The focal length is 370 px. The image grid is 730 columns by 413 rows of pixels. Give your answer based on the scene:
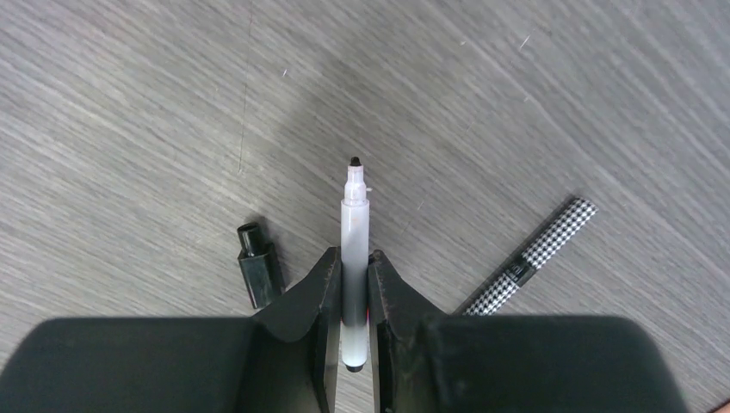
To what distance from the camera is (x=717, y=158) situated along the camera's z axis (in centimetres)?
16.3

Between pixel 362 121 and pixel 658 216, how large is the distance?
0.143 meters

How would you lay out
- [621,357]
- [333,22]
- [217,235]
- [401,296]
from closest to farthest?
[621,357]
[401,296]
[333,22]
[217,235]

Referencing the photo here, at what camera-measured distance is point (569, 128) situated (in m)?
0.150

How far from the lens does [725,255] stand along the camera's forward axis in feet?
0.593

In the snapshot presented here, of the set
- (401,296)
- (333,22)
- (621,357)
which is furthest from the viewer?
(333,22)

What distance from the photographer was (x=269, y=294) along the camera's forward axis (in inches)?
5.89

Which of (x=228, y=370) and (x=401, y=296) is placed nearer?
(x=228, y=370)

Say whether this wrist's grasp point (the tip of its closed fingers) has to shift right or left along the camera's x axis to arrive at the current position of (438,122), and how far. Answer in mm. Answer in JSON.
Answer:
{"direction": "right", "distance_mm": 33}

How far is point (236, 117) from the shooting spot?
0.442 feet

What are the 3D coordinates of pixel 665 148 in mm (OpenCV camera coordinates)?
(131, -27, 158)

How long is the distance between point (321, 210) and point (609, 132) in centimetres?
12.3

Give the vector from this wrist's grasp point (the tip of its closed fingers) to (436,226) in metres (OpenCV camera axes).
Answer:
(0.035, -0.011, 0.008)

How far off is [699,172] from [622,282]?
5.9cm

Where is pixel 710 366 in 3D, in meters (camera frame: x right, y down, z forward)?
(0.194, 0.086, 0.205)

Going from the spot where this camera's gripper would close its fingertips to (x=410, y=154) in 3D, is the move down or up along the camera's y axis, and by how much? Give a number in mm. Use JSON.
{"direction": "up", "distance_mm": 40}

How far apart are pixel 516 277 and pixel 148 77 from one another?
164 millimetres

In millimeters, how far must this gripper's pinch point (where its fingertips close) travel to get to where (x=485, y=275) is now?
64

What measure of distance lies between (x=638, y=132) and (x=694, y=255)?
0.246ft

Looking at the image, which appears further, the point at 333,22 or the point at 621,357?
the point at 333,22

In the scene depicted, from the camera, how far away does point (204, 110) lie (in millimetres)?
133

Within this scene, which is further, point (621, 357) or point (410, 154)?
point (410, 154)

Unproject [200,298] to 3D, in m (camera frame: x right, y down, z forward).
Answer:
(-0.068, 0.037, 0.156)

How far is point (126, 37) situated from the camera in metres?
0.122

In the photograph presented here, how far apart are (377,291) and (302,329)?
1.26 inches

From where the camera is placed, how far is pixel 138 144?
0.134 meters

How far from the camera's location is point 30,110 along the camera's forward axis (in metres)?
0.126
